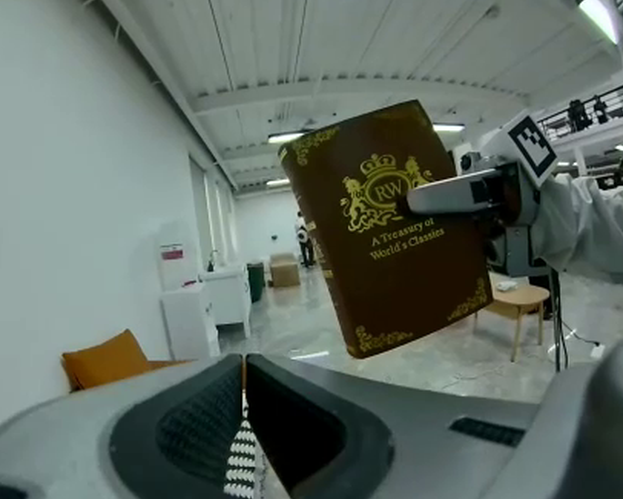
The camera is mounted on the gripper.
the point at 381,344 depth from viewpoint ... 22 centimeters
the point at 269,117 rearward offset from the point at 416,149 ... 283 centimeters
the book at pixel 395,229 range from camera ... 22 centimeters
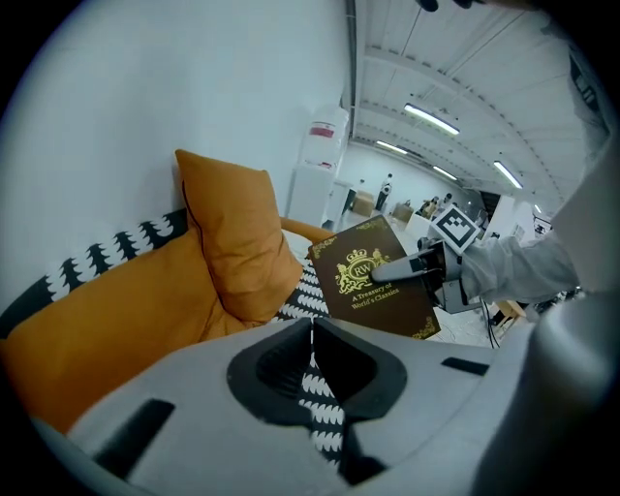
the book at pixel 383,295 depth from viewpoint ... 21 centimeters
the point at 307,197 rearward offset from the point at 243,329 ... 75 centimeters
the point at 379,273 range from camera ... 21 centimeters
